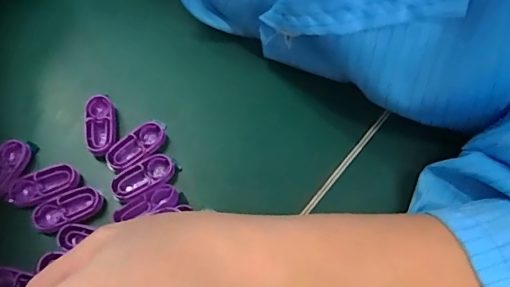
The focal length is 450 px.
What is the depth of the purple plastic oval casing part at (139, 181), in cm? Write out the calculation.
Endpoints: (112, 191), (173, 162)
Real size ≈ 3.5 cm
Size in pixels = √((173 - 112)² + (191 - 162)²) = 68 px
Distance = focal length · real size / size in pixels = 450 · 3.5 / 68 = 23.2 cm
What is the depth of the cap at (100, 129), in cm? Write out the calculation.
Endpoints: (100, 94), (100, 157)
Real size ≈ 3.4 cm
Size in pixels = 157 - 94 = 63 px
Distance = focal length · real size / size in pixels = 450 · 3.4 / 63 = 24.3 cm
